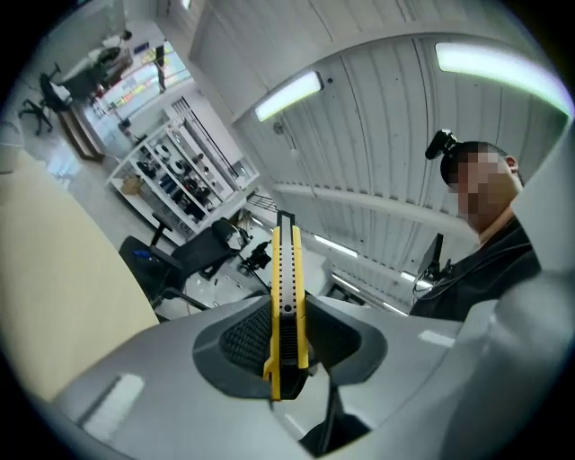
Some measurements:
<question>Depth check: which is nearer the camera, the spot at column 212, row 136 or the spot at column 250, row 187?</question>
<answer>the spot at column 250, row 187</answer>
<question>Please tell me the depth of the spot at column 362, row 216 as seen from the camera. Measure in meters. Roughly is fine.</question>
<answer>2.4 m</answer>
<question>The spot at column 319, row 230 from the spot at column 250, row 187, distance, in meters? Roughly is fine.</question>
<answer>2.4 m</answer>
